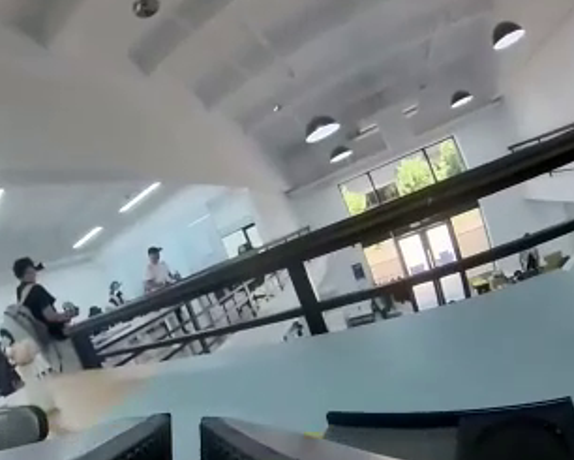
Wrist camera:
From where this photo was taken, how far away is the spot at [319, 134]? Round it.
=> 4.3m.
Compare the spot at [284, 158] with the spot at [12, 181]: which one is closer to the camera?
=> The spot at [12, 181].
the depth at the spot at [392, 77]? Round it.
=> 5.3m.
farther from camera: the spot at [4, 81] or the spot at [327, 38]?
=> The spot at [327, 38].
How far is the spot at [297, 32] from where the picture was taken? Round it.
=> 3.8m.
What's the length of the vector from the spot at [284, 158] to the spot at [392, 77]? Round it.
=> 2.6m.
